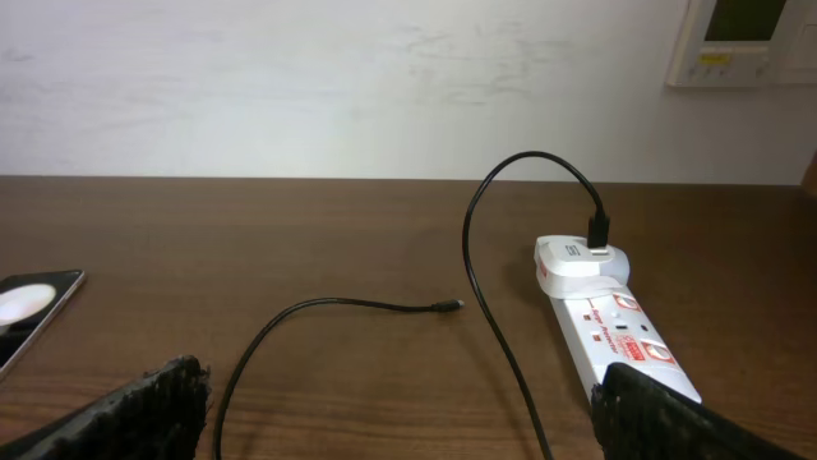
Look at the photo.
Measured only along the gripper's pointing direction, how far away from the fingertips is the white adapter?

About 18.0 centimeters.

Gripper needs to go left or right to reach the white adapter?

Right.

